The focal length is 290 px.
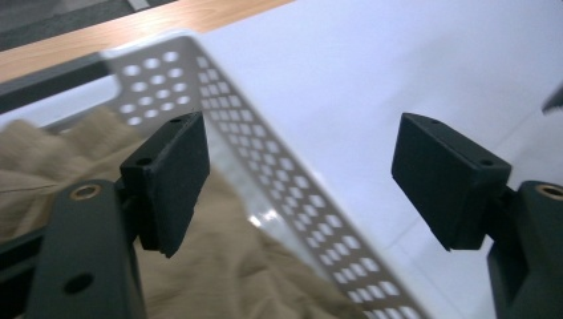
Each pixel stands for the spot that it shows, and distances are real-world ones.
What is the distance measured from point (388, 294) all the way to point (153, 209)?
0.134 metres

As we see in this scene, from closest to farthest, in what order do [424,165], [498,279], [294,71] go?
[498,279] → [424,165] → [294,71]

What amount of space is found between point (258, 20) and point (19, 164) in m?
0.281

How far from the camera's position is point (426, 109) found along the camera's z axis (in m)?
0.319

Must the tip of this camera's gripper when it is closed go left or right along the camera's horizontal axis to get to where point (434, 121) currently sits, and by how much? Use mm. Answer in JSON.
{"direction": "right", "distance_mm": 49}

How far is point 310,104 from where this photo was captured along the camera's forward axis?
0.984 ft

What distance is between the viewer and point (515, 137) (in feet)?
1.036

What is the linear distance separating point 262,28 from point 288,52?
0.162 ft

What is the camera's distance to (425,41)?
1.249 feet

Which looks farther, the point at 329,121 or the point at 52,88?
the point at 329,121

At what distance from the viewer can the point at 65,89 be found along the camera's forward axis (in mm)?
188

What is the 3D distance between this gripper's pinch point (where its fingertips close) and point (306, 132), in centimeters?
17.6

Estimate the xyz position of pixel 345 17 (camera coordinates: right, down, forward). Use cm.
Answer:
(8.5, -18.9, 38.2)

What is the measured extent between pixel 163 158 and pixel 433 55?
393 mm

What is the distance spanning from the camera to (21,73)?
299 millimetres

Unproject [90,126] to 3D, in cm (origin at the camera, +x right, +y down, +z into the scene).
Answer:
(-14.4, -2.5, 21.6)

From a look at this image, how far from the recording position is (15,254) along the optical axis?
6.2cm

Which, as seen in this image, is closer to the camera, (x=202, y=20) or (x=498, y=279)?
(x=498, y=279)

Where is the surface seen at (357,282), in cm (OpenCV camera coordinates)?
(4.7, 7.6, 17.7)

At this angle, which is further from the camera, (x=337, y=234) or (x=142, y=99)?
(x=142, y=99)

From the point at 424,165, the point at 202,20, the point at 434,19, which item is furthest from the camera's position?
the point at 434,19

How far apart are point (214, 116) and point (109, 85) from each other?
0.095 metres

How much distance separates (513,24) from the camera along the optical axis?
434mm

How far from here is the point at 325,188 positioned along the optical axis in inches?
6.37

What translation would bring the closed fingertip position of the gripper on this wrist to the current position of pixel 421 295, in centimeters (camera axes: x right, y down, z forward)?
(6.3, 7.0, 3.0)

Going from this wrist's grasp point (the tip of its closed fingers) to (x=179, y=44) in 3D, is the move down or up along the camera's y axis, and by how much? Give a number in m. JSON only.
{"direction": "up", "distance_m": 0.080}

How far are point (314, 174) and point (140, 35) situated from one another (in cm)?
30.0
